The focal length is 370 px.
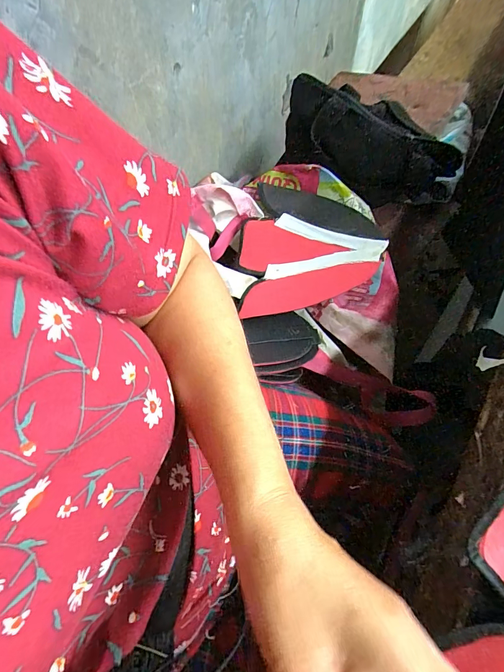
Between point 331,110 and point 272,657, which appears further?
point 331,110

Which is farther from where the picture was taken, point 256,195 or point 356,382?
point 256,195

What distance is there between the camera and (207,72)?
0.486 metres

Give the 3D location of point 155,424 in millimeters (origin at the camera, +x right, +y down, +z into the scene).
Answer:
(-57, 52, 217)

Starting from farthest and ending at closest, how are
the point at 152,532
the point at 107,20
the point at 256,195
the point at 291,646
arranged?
the point at 256,195
the point at 107,20
the point at 152,532
the point at 291,646

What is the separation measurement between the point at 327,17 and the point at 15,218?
2.538 ft

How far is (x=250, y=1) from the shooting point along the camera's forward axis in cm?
49.2

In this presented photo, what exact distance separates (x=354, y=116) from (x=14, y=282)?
1.793 feet

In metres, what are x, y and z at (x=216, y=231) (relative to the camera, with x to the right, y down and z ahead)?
(-0.056, -0.164, 0.583)

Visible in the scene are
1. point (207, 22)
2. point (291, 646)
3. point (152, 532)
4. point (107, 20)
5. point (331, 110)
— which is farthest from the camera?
point (331, 110)

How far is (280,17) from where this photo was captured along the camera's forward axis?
57.0 cm

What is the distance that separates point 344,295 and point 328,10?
523 mm

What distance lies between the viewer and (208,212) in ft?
1.803

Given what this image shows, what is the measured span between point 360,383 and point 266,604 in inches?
16.15

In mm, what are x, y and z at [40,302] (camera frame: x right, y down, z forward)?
(-93, -15, 162)

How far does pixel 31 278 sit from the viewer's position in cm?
15.5

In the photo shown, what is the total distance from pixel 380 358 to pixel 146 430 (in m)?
0.390

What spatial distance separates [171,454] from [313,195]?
445 millimetres

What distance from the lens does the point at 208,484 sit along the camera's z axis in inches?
12.58

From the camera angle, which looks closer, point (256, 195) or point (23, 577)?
point (23, 577)

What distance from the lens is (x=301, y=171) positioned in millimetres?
571

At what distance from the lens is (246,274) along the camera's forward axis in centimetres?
53.4

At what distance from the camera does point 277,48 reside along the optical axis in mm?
600
